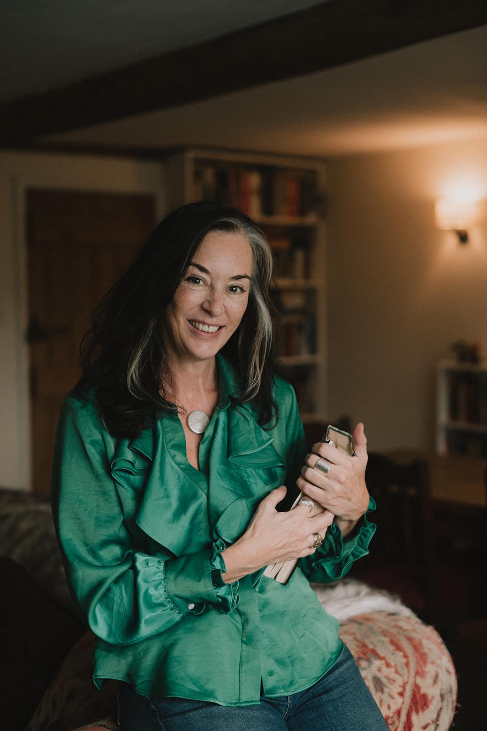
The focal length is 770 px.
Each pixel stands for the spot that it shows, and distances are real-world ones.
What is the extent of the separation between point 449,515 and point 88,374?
6.94 feet

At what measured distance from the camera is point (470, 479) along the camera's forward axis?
11.8 feet

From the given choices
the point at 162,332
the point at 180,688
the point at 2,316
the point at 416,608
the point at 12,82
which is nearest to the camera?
the point at 180,688

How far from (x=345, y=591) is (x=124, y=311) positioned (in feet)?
3.61

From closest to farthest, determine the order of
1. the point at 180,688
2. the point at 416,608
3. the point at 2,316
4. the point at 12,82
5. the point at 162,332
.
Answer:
the point at 180,688 < the point at 162,332 < the point at 416,608 < the point at 12,82 < the point at 2,316

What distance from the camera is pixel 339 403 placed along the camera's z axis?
19.9 ft

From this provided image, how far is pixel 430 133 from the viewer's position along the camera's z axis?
4.79 metres

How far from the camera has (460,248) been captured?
505 centimetres

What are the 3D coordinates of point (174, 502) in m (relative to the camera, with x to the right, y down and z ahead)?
(-0.12, 0.24, 1.37)

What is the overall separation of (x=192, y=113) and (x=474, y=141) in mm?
1931

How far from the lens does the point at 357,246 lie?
579 centimetres

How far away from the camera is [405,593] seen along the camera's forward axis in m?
2.92

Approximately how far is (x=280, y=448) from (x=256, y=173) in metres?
4.32

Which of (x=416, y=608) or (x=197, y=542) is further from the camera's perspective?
(x=416, y=608)

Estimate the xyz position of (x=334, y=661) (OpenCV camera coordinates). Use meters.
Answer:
(0.17, 0.56, 1.46)

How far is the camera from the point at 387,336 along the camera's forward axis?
5.63 metres

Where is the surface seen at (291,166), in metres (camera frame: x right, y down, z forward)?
(0.36, -1.49, 5.79)

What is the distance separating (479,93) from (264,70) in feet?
4.75

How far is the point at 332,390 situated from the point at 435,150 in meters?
1.98

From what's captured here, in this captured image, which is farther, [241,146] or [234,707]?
[241,146]

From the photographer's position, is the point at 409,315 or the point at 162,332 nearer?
the point at 162,332

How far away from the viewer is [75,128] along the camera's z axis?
383 cm

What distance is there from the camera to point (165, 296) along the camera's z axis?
1.42 meters
